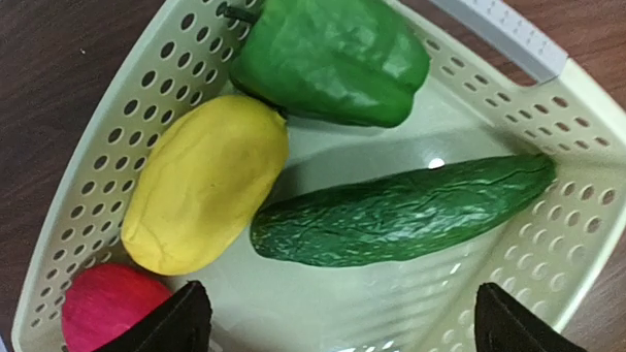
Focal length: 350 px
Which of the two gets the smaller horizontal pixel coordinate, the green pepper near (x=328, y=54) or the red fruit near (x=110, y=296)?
the red fruit
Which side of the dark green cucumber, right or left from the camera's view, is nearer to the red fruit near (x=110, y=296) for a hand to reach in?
left
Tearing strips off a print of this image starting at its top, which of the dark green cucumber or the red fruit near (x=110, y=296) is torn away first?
the dark green cucumber
